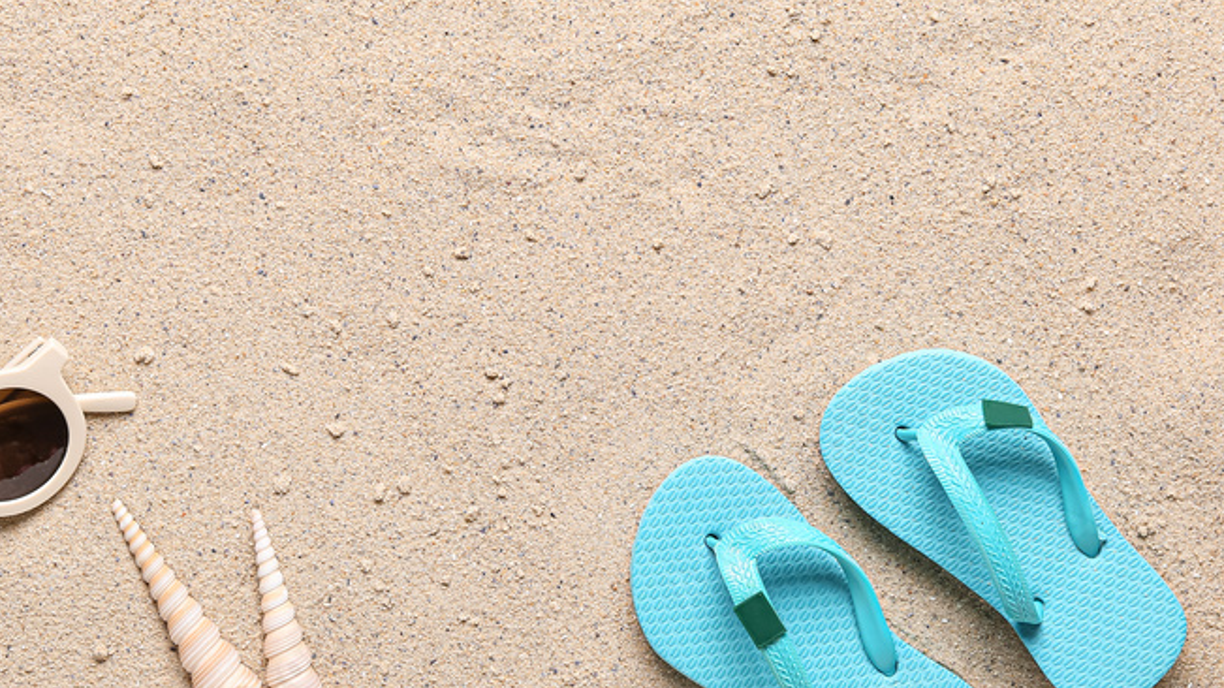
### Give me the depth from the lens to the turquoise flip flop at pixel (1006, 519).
472 millimeters.

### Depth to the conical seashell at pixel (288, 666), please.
446 millimeters.

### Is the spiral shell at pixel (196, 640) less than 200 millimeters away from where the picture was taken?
No.

